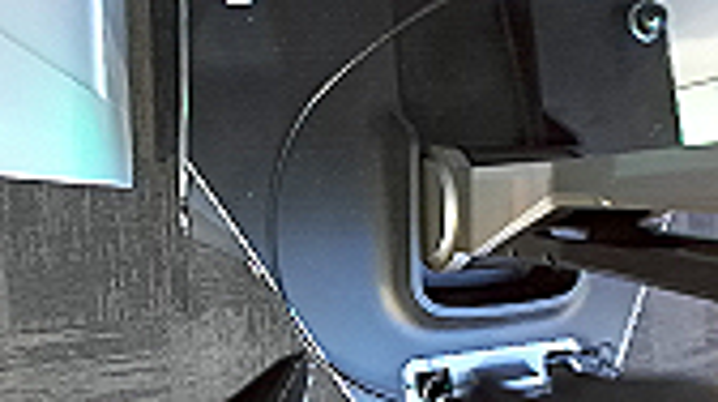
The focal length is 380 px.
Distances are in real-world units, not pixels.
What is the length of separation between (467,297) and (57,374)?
667 mm

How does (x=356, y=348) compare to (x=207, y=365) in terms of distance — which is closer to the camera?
(x=356, y=348)

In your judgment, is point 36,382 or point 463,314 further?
point 36,382

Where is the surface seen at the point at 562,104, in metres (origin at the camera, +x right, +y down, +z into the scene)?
(0.267, -0.137, 0.490)

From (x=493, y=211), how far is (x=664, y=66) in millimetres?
457

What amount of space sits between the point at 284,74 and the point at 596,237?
32.4 centimetres

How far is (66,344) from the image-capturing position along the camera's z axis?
0.627 metres

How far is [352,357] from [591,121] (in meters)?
0.424

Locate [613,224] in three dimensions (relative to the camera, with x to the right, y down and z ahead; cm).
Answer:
(19.4, 1.0, 28.5)

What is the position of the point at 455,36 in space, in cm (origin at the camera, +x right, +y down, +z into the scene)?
(13.3, -23.1, 50.2)

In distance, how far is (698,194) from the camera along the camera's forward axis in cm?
18.0

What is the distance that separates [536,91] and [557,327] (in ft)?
0.962

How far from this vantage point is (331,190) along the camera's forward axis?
1.326ft

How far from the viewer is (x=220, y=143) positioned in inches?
15.04

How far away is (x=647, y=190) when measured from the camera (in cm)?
20.2

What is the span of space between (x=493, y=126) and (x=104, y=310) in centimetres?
67.3

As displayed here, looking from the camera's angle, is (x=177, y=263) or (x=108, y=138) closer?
(x=108, y=138)

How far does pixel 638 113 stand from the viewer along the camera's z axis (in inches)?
20.48

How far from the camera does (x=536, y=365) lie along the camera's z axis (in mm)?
442

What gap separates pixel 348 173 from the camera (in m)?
0.410

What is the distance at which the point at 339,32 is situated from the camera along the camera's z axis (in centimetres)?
42.5
